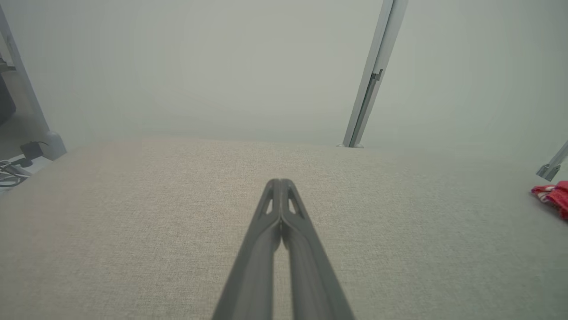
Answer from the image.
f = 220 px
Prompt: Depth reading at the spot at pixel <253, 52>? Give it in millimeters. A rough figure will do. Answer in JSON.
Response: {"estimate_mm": 627}

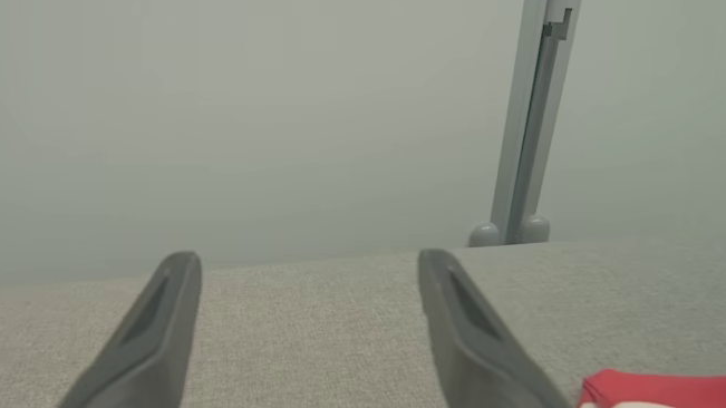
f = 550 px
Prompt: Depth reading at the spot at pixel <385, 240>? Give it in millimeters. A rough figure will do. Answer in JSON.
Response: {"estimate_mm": 700}

